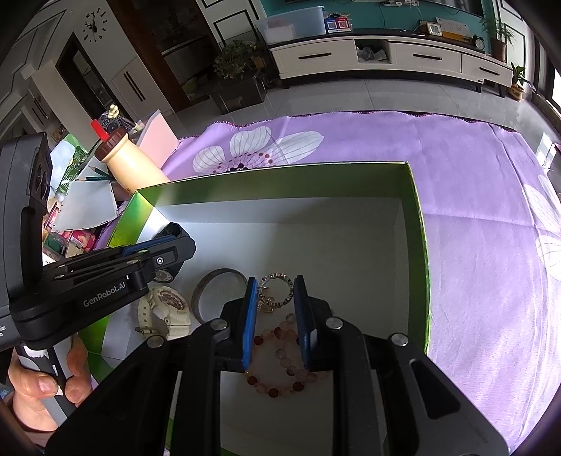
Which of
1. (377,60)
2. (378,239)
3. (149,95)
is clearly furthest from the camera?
(149,95)

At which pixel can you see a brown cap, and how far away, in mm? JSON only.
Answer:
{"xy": [112, 144], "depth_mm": 222}

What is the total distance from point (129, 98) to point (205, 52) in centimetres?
139.3

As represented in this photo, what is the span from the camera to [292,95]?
136.1 cm

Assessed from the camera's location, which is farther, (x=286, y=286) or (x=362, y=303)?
(x=362, y=303)

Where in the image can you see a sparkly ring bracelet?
(277, 289)

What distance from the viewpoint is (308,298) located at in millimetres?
99

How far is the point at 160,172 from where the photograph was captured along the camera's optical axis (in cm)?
31.5

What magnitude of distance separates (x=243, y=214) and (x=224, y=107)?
1620 mm

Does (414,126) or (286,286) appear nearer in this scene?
(286,286)

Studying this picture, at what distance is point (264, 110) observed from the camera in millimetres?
1355

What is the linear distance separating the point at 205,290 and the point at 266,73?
1793mm

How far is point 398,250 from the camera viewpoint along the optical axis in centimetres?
15.2

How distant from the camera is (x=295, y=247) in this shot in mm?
194

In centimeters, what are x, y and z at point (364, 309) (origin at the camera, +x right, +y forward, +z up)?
(6.5, 14.5, -6.2)

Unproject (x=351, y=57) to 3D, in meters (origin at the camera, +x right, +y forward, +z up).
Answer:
(0.517, 1.092, 1.194)

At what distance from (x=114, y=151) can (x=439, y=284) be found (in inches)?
16.10

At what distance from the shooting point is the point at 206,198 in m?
0.202

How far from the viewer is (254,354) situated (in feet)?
0.495
